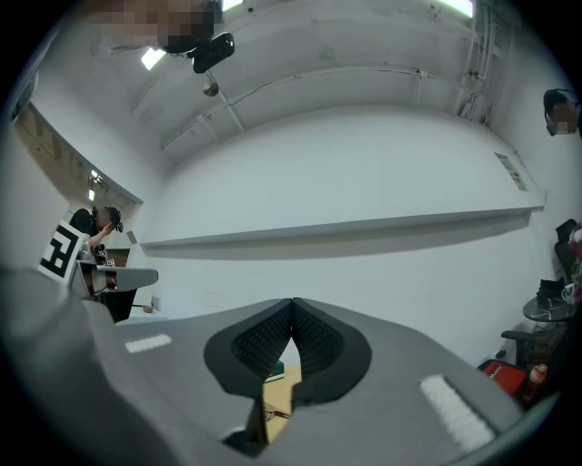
Quick one: the spot at (305, 168) or the spot at (269, 105), which is farther out from the camera?
spot at (269, 105)

Give the depth of the spot at (239, 113) relative to the camera. (in centimetres) Number only.
142.2

Which object, the spot at (354, 281) or the spot at (277, 187), has more distance to the camera?
spot at (277, 187)

